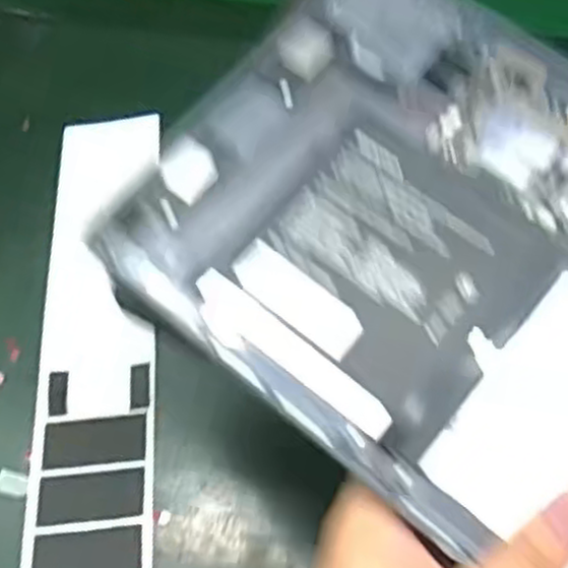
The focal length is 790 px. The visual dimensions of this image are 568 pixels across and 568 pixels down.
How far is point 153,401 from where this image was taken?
401 millimetres

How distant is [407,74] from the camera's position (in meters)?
0.295

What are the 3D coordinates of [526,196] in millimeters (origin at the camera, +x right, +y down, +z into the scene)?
(87, -31, 275)

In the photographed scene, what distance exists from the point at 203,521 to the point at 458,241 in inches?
7.39

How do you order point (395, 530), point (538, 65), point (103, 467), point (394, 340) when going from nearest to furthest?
point (395, 530) → point (394, 340) → point (538, 65) → point (103, 467)

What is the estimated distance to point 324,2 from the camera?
0.308 m

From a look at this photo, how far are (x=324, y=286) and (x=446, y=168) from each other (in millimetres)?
64

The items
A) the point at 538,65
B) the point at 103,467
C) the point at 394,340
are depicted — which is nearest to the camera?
the point at 394,340

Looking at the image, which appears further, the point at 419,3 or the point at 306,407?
the point at 419,3

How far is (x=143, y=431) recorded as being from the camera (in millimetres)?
394

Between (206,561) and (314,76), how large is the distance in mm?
219

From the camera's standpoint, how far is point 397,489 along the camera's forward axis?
0.801 ft

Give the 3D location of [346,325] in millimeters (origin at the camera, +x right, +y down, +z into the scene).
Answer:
(21, 14, 264)

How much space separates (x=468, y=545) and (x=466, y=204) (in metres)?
0.116

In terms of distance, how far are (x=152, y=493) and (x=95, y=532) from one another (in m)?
0.031

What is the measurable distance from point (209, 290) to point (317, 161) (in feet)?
0.202

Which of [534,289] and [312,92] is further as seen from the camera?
[312,92]

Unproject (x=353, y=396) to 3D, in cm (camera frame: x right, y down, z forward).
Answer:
(2.3, 3.7, 25.6)

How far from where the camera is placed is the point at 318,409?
0.255 metres

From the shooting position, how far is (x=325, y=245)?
273mm

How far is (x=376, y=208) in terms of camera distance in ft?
0.906

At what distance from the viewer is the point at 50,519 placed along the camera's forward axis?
37.8 cm

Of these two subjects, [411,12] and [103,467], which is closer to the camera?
[411,12]
